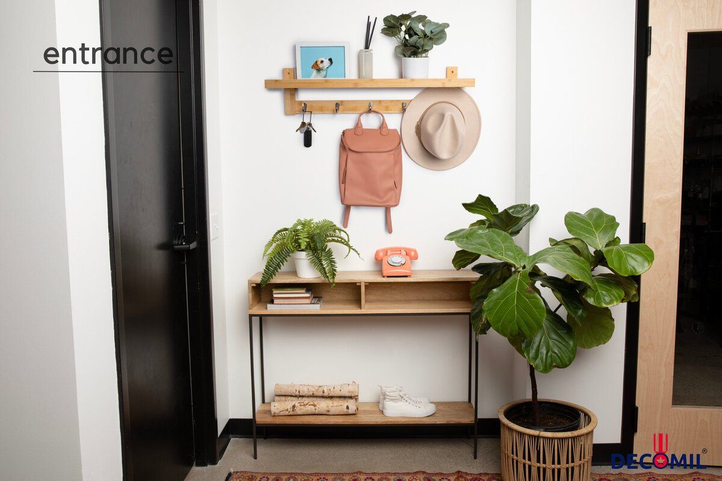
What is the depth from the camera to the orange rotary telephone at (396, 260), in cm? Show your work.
Edge pixels: (374, 258), (418, 258)
Real size across the view ~ 21.5 cm
Size in the image = 418 - 374 = 44 px
Focal length ~ 530 px
Distance from the camera = focal length * real size / size in the image = 530 * 21.5 / 44 = 259.0 cm
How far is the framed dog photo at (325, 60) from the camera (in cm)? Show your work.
Edge pixels: (295, 60), (347, 60)
Real size across the view ~ 26.1 cm
Size in the image = 347 - 295 = 52 px
Distance from the camera = focal length * real size / size in the image = 530 * 26.1 / 52 = 266.0 cm
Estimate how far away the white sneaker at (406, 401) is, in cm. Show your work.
Edge pixels: (378, 404), (435, 404)
Real size across the view ~ 29.0 cm
Size in the image = 435 - 378 = 57 px
Distance from the camera = focal length * real size / size in the image = 530 * 29.0 / 57 = 269.6 cm
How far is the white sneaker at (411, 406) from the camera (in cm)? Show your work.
Edge pixels: (380, 404), (435, 406)
Real size across the view ~ 27.4 cm
Size in the image = sqrt((435 - 380)**2 + (406 - 404)**2) = 55 px
Distance from the camera = focal length * real size / size in the image = 530 * 27.4 / 55 = 264.0 cm
